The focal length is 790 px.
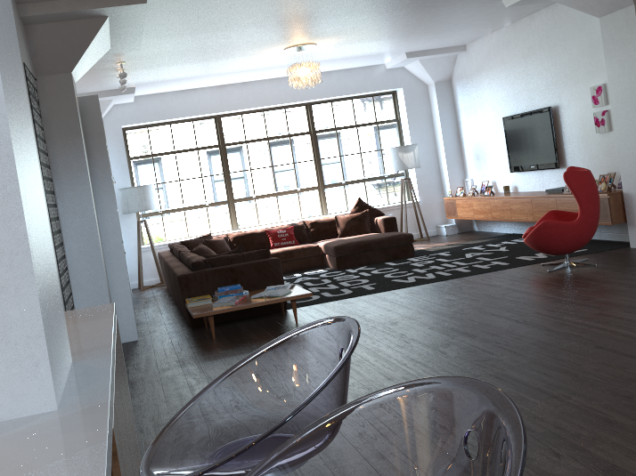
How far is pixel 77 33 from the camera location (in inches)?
256

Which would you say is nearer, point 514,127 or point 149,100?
point 514,127

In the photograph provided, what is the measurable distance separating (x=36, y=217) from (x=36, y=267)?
0.23m

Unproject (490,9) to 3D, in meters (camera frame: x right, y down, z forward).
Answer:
(2.09, -2.78, 9.63)

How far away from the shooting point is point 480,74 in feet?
40.0

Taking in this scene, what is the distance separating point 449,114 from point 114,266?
291 inches

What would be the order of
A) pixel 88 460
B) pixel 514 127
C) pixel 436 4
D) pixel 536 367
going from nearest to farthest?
pixel 88 460 → pixel 536 367 → pixel 436 4 → pixel 514 127

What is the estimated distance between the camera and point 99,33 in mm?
6639

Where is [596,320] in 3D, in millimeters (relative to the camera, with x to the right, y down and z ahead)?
(1965, 584, 5705)

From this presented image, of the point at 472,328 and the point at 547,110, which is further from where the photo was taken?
the point at 547,110

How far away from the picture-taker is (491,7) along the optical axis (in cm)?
952

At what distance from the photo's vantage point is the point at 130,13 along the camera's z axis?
21.3 feet

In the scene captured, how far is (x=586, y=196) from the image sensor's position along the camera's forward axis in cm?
791

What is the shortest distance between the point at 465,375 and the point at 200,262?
12.7 feet

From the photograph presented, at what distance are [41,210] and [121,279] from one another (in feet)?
18.0

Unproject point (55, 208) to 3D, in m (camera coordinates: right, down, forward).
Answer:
(-2.15, -0.24, 6.39)

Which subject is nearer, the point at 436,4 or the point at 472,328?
the point at 472,328

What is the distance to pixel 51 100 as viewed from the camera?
22.2 feet

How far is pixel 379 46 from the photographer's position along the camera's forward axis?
11.2 meters

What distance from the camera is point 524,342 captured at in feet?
17.6

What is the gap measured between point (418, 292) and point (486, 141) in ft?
16.6

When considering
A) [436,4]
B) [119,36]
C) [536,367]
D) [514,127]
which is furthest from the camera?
[514,127]

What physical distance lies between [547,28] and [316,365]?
9.44m
